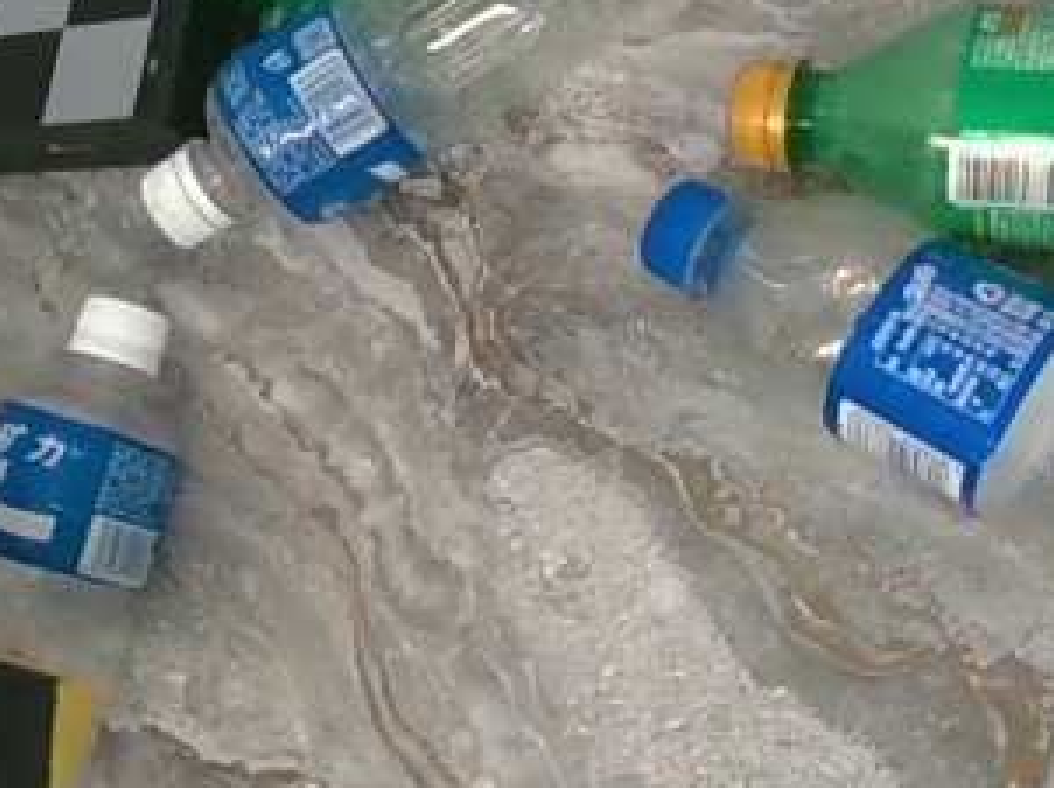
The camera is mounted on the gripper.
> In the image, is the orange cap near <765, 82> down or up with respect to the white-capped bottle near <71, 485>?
up
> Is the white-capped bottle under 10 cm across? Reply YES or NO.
YES
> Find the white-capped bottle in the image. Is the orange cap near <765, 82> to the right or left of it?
right
